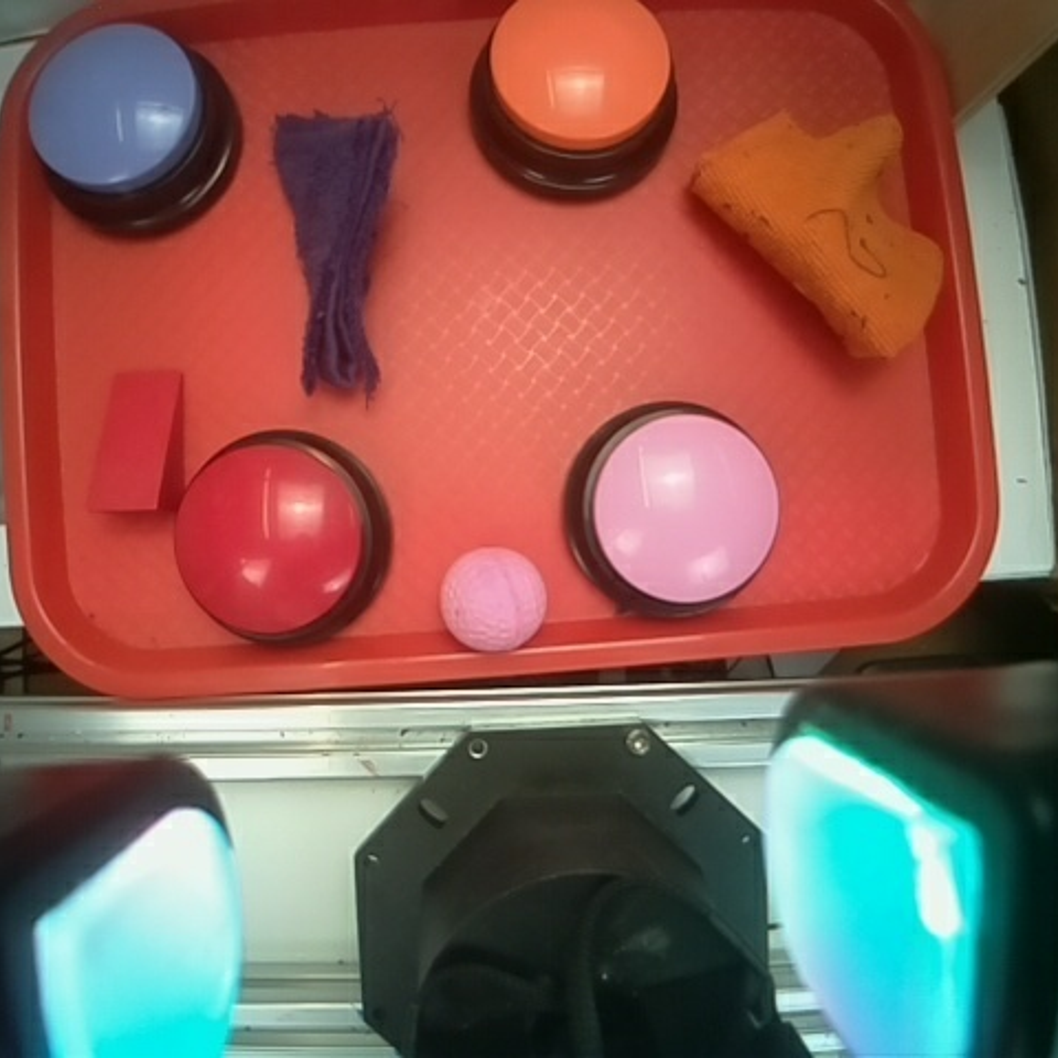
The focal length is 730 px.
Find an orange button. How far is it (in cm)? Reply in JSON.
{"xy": [578, 78], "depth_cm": 26.3}
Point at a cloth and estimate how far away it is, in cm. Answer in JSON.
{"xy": [825, 228], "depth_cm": 26.8}
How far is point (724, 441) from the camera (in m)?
0.27
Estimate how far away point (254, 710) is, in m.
0.29
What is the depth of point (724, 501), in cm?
27.0
